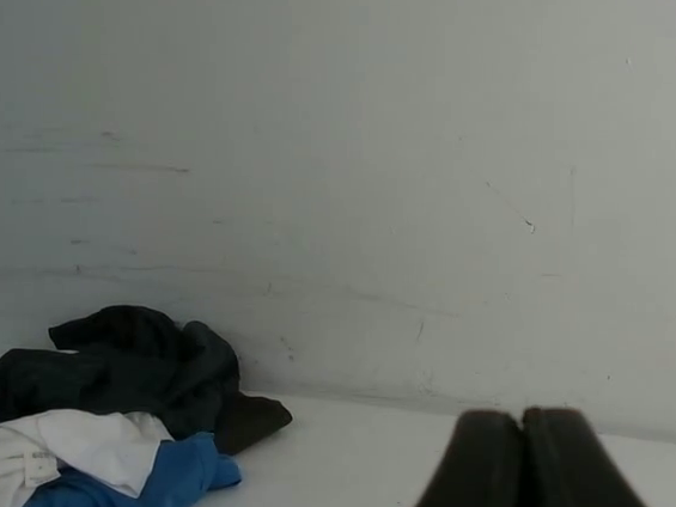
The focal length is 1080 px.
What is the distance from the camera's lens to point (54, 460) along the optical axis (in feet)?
2.755

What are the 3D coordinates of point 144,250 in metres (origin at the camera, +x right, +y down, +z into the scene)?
(-0.186, -0.004, 1.093)

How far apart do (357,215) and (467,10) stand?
0.702 feet

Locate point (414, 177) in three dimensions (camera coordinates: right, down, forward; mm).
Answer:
(65, -65, 932)

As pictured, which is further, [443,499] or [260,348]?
[260,348]

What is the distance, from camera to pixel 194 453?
0.861 meters

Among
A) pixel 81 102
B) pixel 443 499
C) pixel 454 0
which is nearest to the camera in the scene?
pixel 443 499

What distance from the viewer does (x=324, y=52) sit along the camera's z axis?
0.930 m

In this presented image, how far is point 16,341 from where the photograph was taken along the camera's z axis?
4.002 ft

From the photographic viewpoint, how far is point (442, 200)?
3.040ft

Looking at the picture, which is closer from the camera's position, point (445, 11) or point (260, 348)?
point (445, 11)

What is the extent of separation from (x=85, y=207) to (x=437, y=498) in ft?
3.434

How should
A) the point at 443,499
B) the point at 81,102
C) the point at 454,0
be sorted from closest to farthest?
1. the point at 443,499
2. the point at 454,0
3. the point at 81,102

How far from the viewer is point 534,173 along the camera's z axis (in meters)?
0.881

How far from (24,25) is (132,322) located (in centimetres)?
29.6

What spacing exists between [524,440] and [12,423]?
78.5 cm

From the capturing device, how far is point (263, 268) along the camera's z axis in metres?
1.035

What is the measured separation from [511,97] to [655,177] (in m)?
0.133

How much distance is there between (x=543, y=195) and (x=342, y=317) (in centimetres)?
23.7

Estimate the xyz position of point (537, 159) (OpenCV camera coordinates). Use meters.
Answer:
(0.163, -0.077, 0.875)

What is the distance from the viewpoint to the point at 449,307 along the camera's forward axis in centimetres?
96.0

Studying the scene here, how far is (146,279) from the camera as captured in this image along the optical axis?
1.105 meters

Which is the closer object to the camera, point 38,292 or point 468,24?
point 468,24
